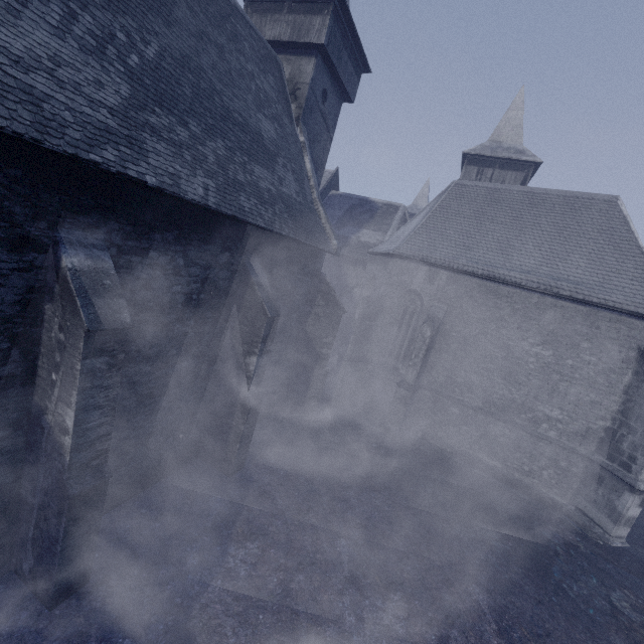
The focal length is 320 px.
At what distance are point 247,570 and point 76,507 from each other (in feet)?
12.0

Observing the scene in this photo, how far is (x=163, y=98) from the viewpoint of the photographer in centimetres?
619

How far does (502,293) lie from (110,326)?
13252 millimetres

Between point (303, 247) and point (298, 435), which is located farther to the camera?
point (298, 435)

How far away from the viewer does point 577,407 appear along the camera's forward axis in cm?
1165

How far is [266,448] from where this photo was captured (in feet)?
35.6

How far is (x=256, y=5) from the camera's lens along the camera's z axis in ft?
40.5

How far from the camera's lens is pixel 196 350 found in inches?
312

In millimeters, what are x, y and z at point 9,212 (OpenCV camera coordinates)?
(-3912, -1367, 4031)

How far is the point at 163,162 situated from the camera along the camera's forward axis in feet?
18.0

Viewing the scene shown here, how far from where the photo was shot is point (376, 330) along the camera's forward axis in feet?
51.9

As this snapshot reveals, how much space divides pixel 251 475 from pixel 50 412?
592 centimetres

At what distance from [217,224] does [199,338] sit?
274 cm

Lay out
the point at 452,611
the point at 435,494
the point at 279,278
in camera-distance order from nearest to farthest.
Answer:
the point at 452,611, the point at 279,278, the point at 435,494

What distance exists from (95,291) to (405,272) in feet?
41.9

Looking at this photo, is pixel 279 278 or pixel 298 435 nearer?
pixel 279 278

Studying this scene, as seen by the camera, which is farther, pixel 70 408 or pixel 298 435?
pixel 298 435

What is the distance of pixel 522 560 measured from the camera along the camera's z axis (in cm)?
910

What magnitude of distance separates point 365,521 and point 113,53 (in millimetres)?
11566

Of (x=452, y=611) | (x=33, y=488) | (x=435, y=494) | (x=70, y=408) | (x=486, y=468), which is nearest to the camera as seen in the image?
(x=70, y=408)

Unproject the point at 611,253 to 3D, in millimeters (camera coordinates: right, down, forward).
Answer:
(10943, -2607, 12180)

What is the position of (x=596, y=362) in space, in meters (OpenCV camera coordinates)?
(9.67, 1.44, 11.35)

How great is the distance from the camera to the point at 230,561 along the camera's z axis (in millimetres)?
6762
